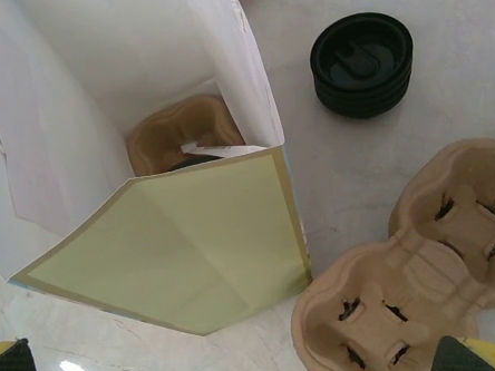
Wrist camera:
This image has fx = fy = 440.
[request] When the black lids near (361, 65) and the moulded carrier near (181, 134) are slid together sideways, which edge of the black lids near (361, 65) makes contact, left or right?
[reply] left
[request] If both were identical tools, which would look smaller to this wrist camera, the pulp carriers near (432, 285) or the moulded carrier near (181, 134)?
[reply] the moulded carrier
[request] If you cut the picture in two and binned the half with the part of the paper bag near (98, 96), which half, right or left, did you bin?
[reply] left
[request] If the wrist camera rolled 180 degrees about its lens axis, on which side of the black lids near (361, 65) would the moulded carrier near (181, 134) appear, right or left?
[reply] right
[request] To put the pulp carriers near (432, 285) at the image centre by turning the camera, should the camera turn left or right?
[reply] right
